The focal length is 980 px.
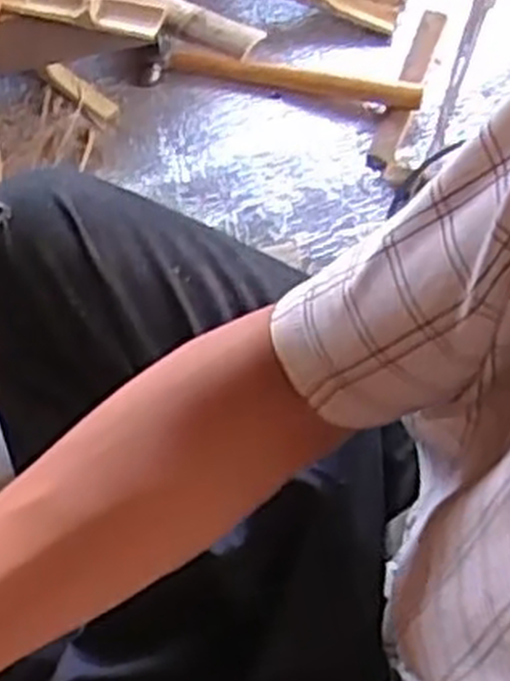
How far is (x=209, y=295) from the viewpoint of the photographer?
0.640 meters

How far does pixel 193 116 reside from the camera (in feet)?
2.941

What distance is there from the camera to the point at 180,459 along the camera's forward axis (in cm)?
43.0

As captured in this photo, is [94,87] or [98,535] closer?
[98,535]

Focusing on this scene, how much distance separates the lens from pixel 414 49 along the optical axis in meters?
0.913

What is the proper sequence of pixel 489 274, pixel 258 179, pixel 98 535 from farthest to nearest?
pixel 258 179
pixel 98 535
pixel 489 274

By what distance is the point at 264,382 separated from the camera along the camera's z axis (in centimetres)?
44.3

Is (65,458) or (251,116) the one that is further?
(251,116)

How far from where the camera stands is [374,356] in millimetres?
400

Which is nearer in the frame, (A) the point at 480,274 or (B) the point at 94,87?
(A) the point at 480,274

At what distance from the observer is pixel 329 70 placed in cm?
89.9

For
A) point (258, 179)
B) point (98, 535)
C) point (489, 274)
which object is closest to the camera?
point (489, 274)

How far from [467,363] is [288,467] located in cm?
10.6

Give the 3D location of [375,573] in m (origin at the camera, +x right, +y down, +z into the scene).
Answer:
(0.067, 0.130, 0.591)

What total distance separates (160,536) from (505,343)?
0.167 meters

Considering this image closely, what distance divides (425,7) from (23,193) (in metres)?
0.501

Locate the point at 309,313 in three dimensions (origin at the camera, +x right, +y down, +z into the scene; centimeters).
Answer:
(2.3, -1.2, 42.3)

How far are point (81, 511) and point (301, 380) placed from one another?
0.106m

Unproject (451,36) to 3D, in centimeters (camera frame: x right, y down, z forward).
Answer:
(18.6, -28.7, 92.1)

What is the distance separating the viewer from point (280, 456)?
453 millimetres

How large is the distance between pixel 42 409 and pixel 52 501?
0.226 m

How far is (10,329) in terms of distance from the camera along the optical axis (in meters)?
0.623

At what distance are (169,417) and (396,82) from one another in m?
0.557
